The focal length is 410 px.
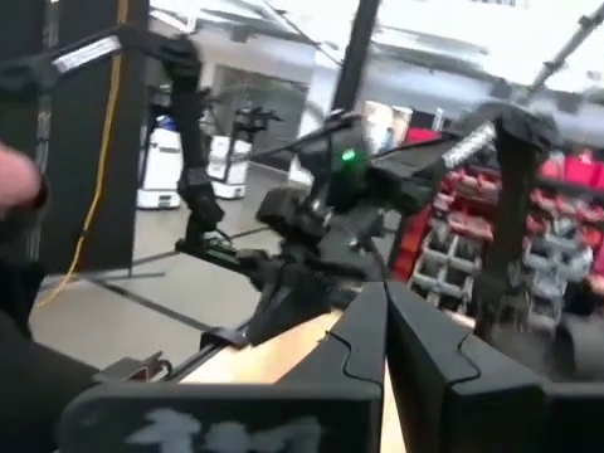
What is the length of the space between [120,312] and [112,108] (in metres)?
0.983

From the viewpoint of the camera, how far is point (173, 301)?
7.165ft

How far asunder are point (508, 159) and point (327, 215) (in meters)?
0.356

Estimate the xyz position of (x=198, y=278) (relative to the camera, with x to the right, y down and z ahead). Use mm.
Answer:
(-620, 316, 2533)

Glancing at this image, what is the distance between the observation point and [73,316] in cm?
187.1

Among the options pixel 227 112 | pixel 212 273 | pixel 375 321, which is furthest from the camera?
pixel 227 112

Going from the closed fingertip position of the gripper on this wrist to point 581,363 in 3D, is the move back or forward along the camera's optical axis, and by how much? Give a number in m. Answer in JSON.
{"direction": "forward", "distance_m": 0.166}

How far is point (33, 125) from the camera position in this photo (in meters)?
1.829

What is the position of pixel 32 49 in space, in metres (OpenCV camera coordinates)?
(-1.115, -0.736, 1.792)

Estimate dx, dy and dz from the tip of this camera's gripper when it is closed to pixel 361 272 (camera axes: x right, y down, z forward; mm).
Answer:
(32, 22, 247)

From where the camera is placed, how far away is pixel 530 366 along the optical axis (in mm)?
297

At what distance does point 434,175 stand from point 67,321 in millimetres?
1841

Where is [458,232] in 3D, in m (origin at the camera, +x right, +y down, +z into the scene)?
(0.830, 0.029, 2.069)

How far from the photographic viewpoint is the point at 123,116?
6.950ft

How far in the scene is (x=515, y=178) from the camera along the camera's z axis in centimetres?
58.7

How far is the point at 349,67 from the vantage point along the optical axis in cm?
66.6

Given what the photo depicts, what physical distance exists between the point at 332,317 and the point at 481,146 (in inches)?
14.46

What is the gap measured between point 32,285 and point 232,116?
3.400 meters

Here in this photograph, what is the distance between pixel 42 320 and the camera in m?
1.799

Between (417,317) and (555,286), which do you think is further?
(555,286)

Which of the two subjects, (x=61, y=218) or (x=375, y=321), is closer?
(x=375, y=321)

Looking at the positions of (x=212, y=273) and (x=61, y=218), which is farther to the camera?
(x=212, y=273)

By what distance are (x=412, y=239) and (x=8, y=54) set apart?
6.758 feet

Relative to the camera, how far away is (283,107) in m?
4.282

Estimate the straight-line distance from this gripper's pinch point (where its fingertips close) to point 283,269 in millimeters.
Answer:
284

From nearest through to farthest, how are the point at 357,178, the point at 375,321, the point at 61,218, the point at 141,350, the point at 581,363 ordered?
the point at 375,321
the point at 581,363
the point at 357,178
the point at 141,350
the point at 61,218

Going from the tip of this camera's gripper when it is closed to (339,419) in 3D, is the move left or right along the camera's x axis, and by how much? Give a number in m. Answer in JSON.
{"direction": "left", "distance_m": 0.018}
